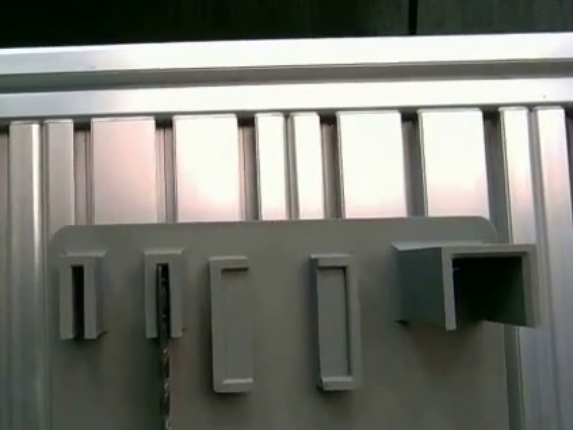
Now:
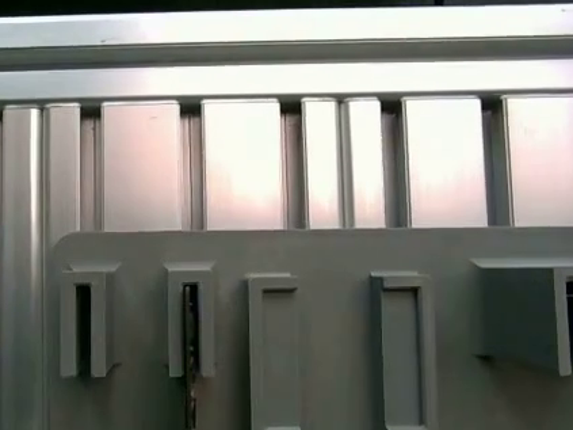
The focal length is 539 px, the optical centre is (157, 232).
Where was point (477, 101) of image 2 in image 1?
[398, 114]
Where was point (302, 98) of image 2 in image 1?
[255, 113]
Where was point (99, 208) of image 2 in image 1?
[90, 205]
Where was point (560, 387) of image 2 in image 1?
[463, 345]
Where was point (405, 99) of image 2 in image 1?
[339, 114]
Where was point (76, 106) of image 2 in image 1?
[70, 122]
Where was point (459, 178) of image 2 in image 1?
[384, 177]
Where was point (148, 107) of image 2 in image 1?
[129, 122]
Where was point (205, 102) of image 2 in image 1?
[176, 117]
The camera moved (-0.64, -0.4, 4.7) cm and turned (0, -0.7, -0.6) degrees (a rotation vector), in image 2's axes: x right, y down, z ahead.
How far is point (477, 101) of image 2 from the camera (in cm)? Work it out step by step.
In image 1: (398, 114)
Lens distortion: small
Corrected for the turn = (398, 114) rotated by (0, 0.7, 0.6) degrees = (407, 116)
Parallax in x = 407 - 477 = -70 px
Pixels from centre = 407 - 157 = 250 px
Depth = (focal length × move right - pixels from centre × move ahead) / parallax = (539 × (-0.64) - 250 × 4.7) / (-70) = (-344.96 - 1175) / (-70) = -1519.96 / (-70) = 21.7 cm
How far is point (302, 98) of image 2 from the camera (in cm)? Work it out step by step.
In image 1: (255, 113)
Lens distortion: small
Corrected for the turn = (255, 113) rotated by (0, 0.7, 0.6) degrees = (263, 114)
Parallax in x = 263 - 302 = -39 px
Pixels from centre = 263 - 157 = 106 px
Depth = (focal length × move right - pixels from centre × move ahead) / parallax = (539 × (-0.64) - 106 × 4.7) / (-39) = (-344.96 - 498.2) / (-39) = -843.16 / (-39) = 21.6 cm
